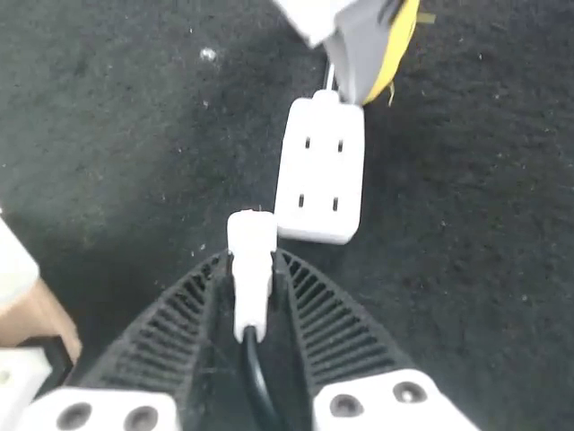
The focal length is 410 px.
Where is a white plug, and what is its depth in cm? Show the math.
Position in the image: (252, 241)
Edges: (252, 210), (252, 326)
Apparent span = 326 - 210 = 116 px
Actual span ~ 3.4 cm
Depth = focal length * actual span / apparent span = 410 * 3.4 / 116 = 12.0 cm
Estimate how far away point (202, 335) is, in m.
0.09
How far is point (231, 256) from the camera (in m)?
0.12
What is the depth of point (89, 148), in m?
0.17
